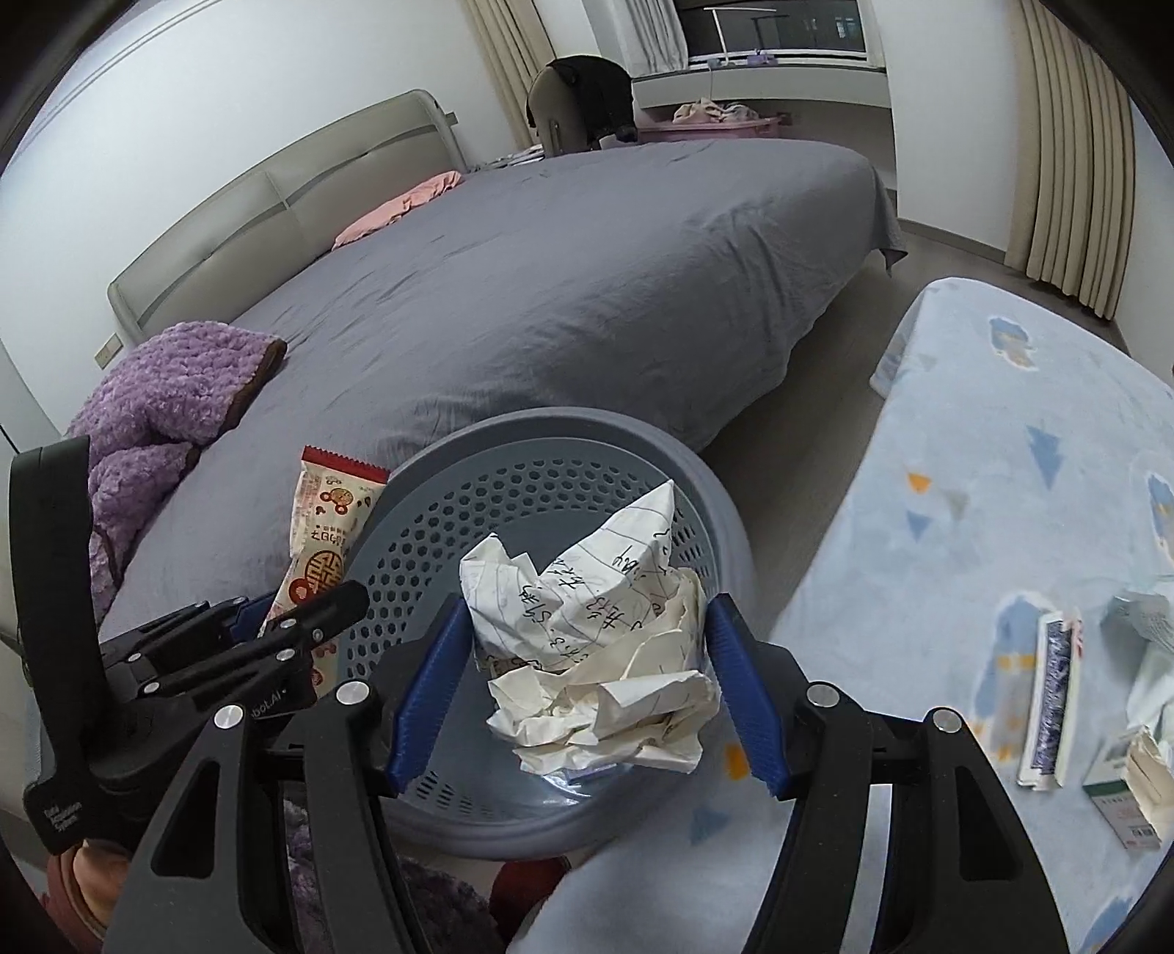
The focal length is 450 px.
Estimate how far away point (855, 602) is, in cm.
17.7
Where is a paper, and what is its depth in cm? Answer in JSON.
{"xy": [596, 637], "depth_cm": 10.2}
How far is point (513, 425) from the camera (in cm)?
30.0
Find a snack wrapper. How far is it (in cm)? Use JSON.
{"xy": [336, 494], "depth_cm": 18.5}
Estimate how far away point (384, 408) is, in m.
0.36
